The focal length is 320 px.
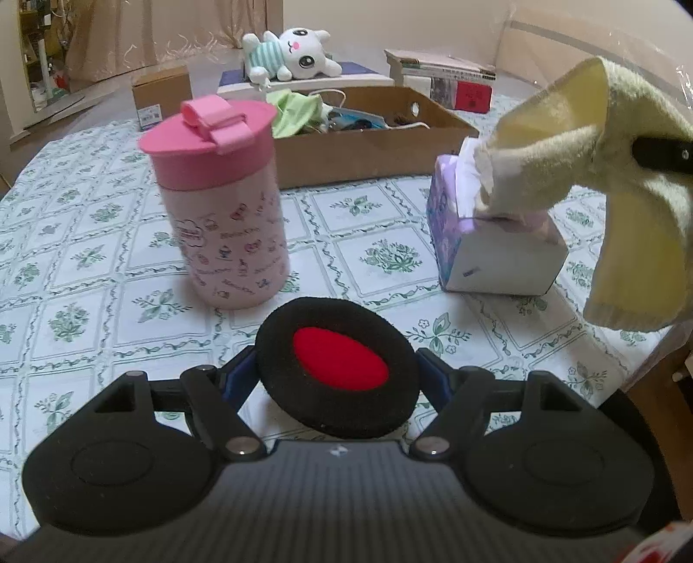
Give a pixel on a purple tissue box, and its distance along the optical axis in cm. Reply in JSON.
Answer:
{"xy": [498, 256], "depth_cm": 22.0}

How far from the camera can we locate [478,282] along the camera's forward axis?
9.44 inches

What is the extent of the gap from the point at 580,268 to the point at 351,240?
25.1 centimetres

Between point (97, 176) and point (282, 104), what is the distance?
0.315 metres

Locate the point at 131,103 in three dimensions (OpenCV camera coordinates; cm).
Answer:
(-60.0, -49.6, 69.7)

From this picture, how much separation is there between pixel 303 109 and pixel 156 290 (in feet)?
0.921

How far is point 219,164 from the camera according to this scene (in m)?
0.162

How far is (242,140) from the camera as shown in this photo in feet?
0.496

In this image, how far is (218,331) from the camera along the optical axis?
0.224 m

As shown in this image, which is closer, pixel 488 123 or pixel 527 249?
pixel 527 249

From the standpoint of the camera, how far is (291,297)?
25.0 centimetres

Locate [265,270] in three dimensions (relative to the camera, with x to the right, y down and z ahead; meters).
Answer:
(-0.053, -0.004, 0.231)

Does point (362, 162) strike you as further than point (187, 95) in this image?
No

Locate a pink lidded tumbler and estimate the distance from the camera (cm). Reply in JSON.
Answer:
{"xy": [221, 208], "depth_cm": 18.1}

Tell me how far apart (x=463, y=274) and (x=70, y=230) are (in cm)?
43.8

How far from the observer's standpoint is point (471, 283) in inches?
9.53

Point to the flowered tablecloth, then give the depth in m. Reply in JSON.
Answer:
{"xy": [108, 303], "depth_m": 0.229}

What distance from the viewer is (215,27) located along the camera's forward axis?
4.859ft

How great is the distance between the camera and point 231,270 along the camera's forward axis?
0.705ft

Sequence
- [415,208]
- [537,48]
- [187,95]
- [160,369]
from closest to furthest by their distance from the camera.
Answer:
1. [160,369]
2. [415,208]
3. [187,95]
4. [537,48]
